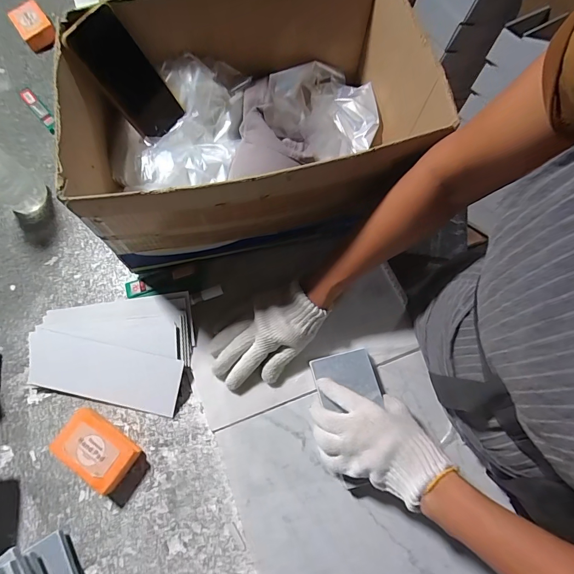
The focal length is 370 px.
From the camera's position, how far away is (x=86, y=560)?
0.438 meters

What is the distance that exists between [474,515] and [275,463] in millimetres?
219

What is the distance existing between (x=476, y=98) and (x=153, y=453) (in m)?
1.150

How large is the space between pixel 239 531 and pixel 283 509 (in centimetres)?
6.0

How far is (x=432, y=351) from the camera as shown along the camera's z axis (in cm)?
44.3

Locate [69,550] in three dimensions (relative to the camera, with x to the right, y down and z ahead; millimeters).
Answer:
(-260, 313, 436)

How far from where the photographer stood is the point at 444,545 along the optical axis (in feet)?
1.444

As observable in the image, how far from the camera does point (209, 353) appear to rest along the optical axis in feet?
1.621

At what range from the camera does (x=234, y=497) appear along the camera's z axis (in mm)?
456

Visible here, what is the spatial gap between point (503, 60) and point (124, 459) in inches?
47.38

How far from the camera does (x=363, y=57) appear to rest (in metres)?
0.574

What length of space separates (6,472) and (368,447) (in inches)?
18.09

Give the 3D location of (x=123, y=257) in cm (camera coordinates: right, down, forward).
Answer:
(-22.0, -3.9, 48.3)

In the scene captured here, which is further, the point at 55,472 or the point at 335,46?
the point at 335,46

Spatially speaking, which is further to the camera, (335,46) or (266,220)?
(335,46)

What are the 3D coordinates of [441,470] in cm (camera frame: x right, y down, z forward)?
(14.6, 17.5, 36.8)

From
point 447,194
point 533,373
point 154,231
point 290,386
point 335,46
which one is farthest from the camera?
point 335,46

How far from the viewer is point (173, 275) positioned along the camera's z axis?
52.5 centimetres

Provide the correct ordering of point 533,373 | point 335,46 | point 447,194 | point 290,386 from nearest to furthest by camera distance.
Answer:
point 533,373
point 447,194
point 290,386
point 335,46

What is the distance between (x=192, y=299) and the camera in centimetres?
51.2

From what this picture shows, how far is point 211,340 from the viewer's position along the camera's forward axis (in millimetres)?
500

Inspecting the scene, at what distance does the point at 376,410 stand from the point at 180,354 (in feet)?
0.845

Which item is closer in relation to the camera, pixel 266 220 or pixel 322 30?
pixel 266 220
